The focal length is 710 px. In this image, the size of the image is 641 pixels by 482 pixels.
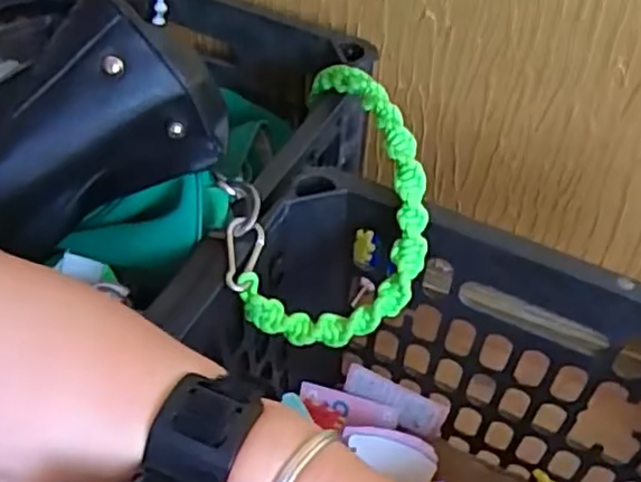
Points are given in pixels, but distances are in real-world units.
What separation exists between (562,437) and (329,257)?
0.220 metres

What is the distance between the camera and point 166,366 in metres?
0.299

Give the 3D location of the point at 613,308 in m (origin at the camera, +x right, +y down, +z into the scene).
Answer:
(0.169, 0.039, 0.411)

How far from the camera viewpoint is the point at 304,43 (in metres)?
0.567

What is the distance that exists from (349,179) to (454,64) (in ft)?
0.593

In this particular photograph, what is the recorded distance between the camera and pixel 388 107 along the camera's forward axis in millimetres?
441

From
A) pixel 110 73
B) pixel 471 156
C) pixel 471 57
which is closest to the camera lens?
pixel 110 73

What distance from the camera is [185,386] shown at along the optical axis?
0.948 ft

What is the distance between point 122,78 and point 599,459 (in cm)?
41.3

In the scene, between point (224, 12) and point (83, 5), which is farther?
point (224, 12)

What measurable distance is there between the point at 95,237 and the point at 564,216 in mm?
397

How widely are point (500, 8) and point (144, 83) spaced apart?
0.901 feet

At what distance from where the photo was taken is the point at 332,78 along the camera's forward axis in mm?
492

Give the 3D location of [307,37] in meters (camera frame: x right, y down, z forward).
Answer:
(-0.011, -0.161, 0.564)

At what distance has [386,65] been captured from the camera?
1.921 ft

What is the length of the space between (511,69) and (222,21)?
24.1 cm

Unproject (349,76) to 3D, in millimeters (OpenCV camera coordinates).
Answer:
(19, -108, 470)

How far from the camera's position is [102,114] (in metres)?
0.385

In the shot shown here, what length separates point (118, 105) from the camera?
0.381 metres

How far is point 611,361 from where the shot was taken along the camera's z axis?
441mm

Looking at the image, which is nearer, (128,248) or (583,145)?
(128,248)

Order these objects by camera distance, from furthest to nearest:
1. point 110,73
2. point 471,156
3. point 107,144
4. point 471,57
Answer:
point 471,156 > point 471,57 > point 107,144 > point 110,73

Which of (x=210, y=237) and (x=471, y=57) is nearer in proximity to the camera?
(x=210, y=237)
